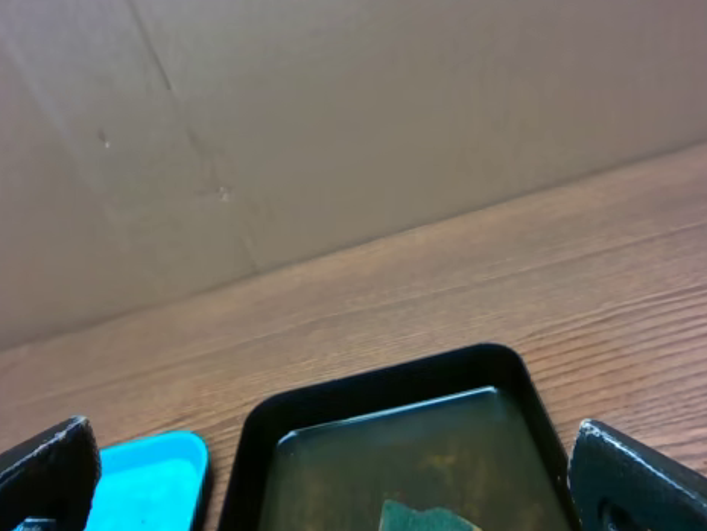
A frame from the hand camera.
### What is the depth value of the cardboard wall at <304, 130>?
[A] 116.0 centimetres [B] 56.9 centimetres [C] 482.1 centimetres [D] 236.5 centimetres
B

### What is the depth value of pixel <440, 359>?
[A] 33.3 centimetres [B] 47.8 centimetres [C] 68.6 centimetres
A

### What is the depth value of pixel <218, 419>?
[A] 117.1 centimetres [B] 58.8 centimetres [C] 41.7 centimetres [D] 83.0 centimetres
C

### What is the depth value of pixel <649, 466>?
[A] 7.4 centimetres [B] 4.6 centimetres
A

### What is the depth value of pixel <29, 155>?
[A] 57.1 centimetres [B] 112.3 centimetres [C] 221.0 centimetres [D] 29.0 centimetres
A

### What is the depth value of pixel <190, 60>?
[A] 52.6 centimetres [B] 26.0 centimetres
A

